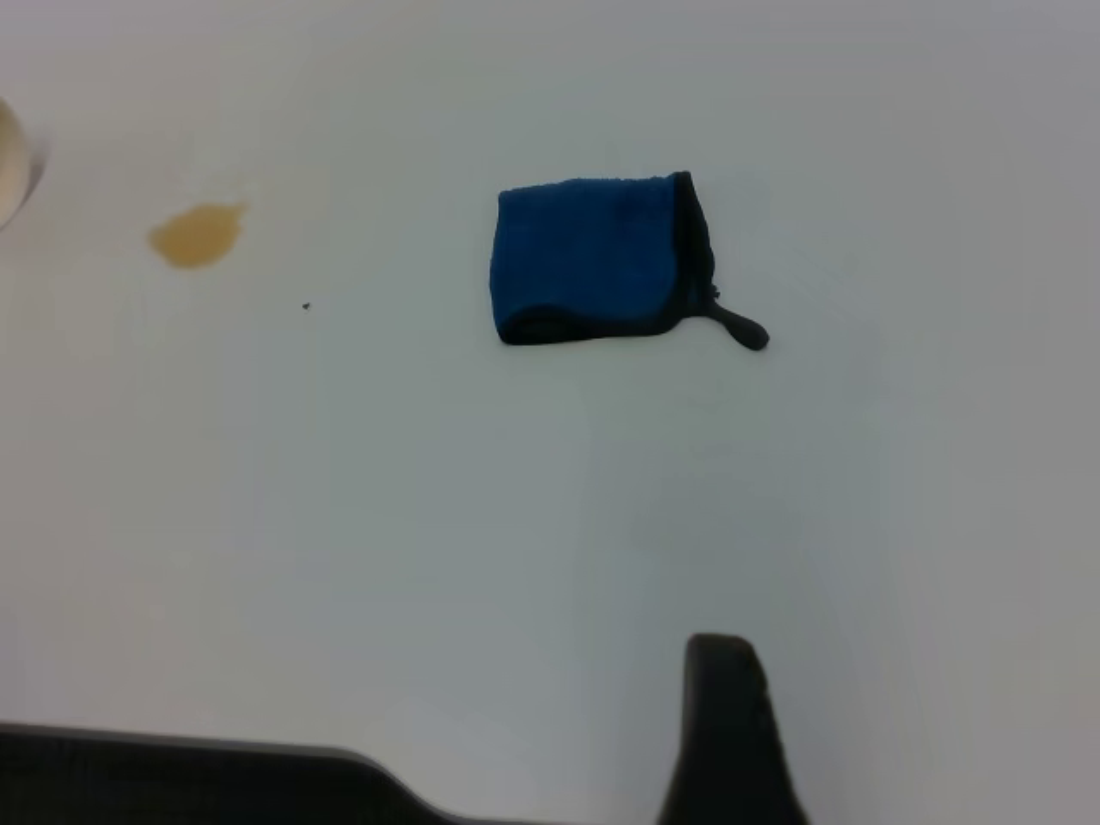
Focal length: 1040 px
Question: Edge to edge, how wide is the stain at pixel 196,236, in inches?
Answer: Best guess: 2.0 inches.

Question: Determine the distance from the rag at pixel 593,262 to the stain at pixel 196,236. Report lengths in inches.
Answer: I get 9.5 inches.

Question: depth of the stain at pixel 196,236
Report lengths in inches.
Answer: Maybe 25.0 inches.

